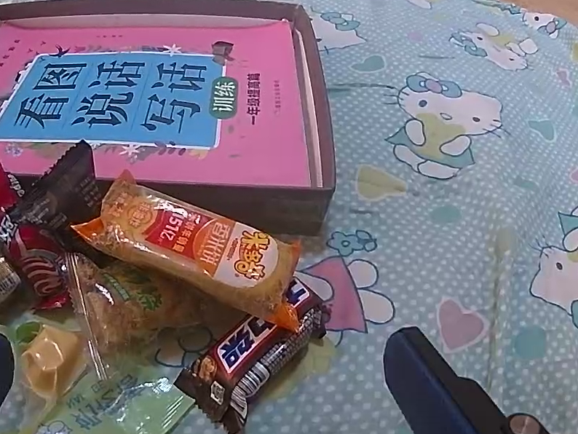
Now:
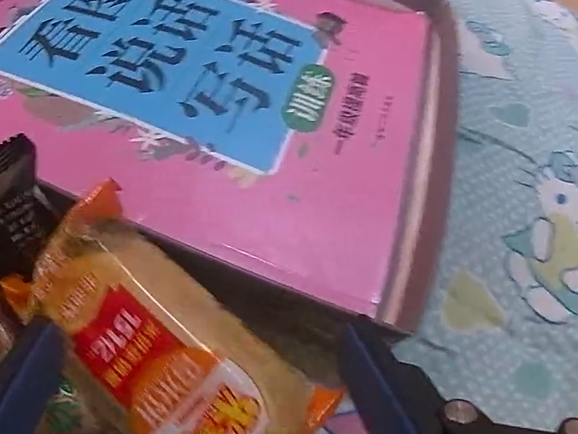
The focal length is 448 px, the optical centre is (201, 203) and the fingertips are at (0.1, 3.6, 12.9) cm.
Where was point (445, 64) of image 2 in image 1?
[308, 49]
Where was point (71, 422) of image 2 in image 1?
[155, 301]
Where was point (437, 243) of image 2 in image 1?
[330, 143]
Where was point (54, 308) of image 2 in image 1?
[126, 222]
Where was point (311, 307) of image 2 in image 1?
[274, 195]
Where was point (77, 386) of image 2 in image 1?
[151, 275]
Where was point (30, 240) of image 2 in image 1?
[96, 203]
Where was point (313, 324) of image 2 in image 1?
[274, 211]
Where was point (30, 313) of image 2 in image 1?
[109, 233]
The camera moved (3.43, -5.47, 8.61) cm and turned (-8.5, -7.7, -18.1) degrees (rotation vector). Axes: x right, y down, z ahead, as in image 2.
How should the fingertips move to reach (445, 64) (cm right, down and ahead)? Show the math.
Match in image 1: (308, 49)
Lens distortion: too large to triangulate
Depth by eye ≈ 21.1 cm
Right of the camera ≈ 13.4 cm
Down from the camera ≈ -7.6 cm
From the fingertips = (right, down, depth) - fingertips = (13.4, -7.6, 21.1) - (0.1, 3.6, 12.9) = (13.3, -11.2, 8.2) cm
Between the fingers? no
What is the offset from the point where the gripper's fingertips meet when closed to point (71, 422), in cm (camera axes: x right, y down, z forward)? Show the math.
Match in image 1: (155, 301)
Lens distortion: too large to triangulate
Depth by eye ≈ 11.4 cm
Right of the camera ≈ -3.7 cm
Down from the camera ≈ 6.3 cm
From the fingertips = (right, down, depth) - fingertips = (-3.7, 6.3, 11.4) - (0.1, 3.6, 12.9) = (-3.8, 2.7, -1.5) cm
Between the fingers? no
